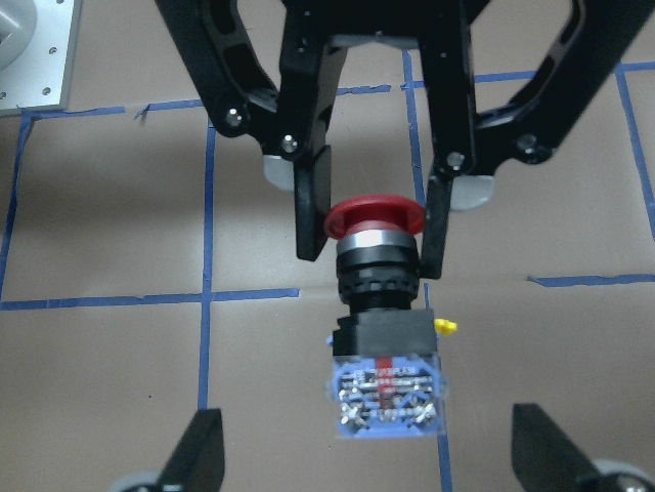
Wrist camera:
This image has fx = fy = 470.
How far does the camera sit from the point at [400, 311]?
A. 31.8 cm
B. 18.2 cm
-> B.
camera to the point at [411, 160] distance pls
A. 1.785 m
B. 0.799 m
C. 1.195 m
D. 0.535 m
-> D.
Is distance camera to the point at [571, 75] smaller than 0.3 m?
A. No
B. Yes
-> B.
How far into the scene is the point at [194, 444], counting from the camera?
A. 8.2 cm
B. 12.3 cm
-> B.
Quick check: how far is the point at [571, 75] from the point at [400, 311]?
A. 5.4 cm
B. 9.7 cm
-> B.
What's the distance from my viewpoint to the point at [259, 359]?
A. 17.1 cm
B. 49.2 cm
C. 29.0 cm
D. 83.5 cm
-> B.
